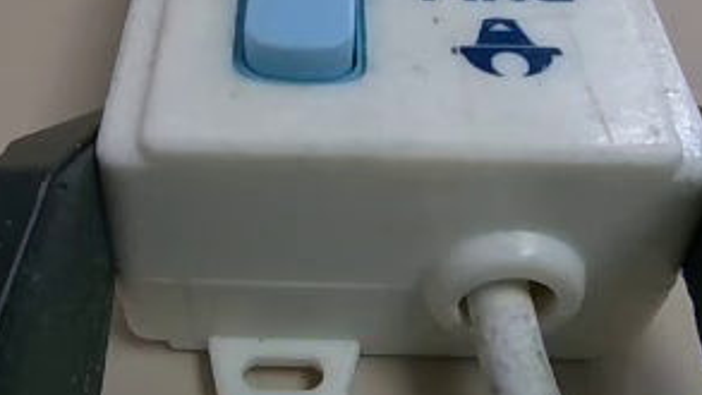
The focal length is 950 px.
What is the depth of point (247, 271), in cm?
9.5
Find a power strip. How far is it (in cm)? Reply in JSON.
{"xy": [401, 92], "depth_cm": 8.9}
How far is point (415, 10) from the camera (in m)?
0.098
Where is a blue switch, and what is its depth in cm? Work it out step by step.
Pixel: (300, 37)
Opposite edges: (243, 13), (358, 13)
Apparent size = 358 − 243 = 115 px
Actual size ≈ 1.1 cm
Distance = focal length × actual size / apparent size = 950 × 1.1 / 115 = 9.1 cm
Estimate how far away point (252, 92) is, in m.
0.089
